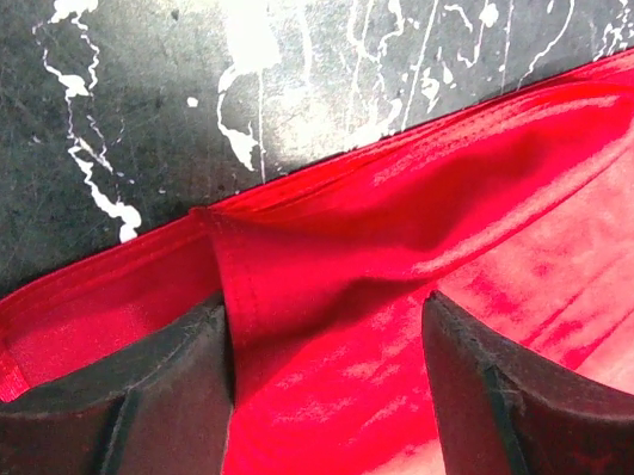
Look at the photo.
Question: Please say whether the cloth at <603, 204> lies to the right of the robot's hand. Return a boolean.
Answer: true

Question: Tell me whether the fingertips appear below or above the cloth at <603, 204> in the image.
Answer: Below.

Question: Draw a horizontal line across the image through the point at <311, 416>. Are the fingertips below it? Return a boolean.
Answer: False.

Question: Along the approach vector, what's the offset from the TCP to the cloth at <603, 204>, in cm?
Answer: 7.4 centimeters forward.

